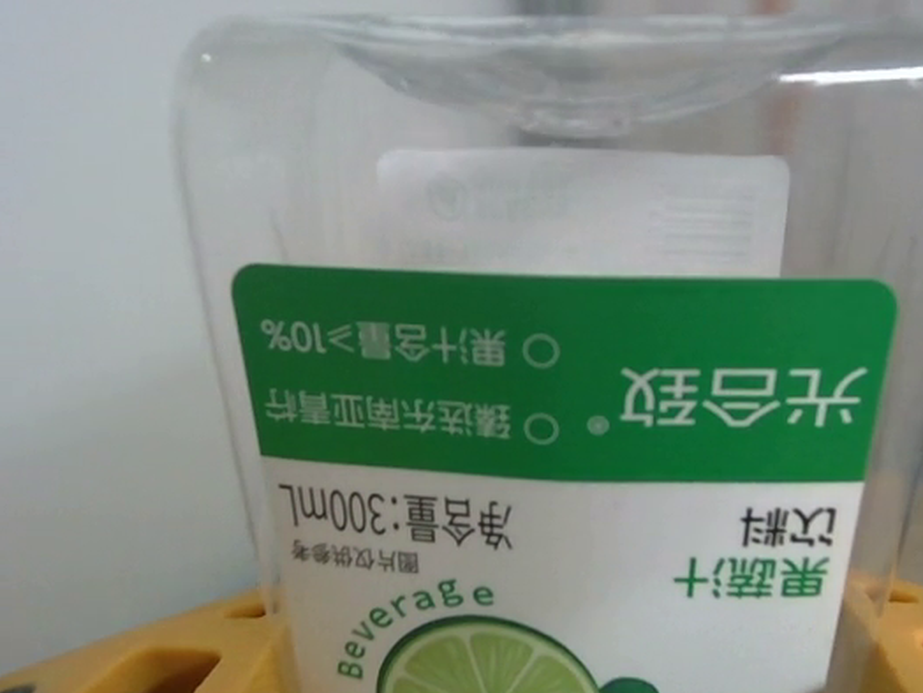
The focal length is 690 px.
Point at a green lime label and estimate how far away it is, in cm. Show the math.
Position in the image: (524, 378)
Edges: (247, 369), (881, 384)
Size in pixels = √((881 - 247)² + (384 - 369)²) = 634 px
Physical size ≈ 5.0 cm
Depth = focal length · physical size / size in pixels = 690 · 5.0 / 634 = 5.4 cm
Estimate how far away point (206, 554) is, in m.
0.704
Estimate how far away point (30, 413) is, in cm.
53.7
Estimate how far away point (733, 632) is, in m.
0.060
